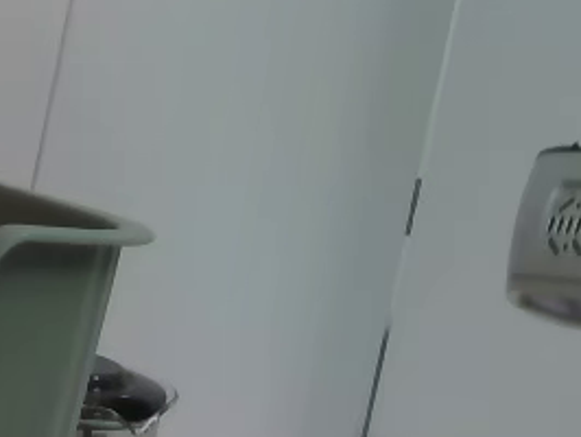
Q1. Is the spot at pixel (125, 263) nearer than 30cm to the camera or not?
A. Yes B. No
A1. B

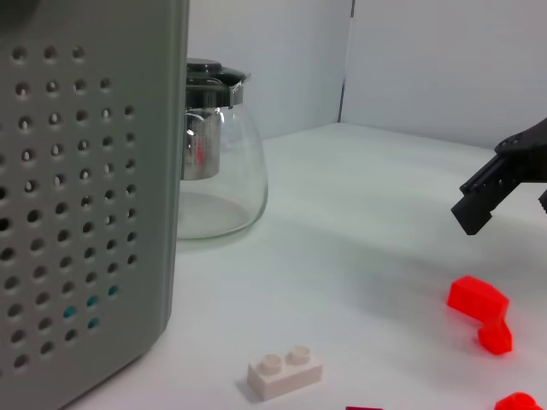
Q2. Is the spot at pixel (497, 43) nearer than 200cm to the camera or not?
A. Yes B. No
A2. A

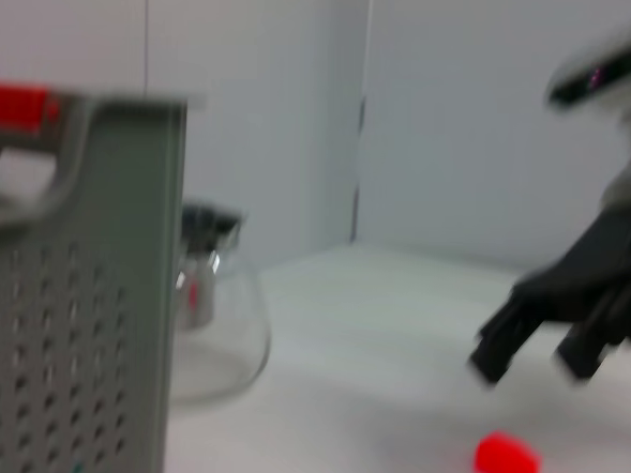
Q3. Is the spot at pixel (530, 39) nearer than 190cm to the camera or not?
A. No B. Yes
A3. B

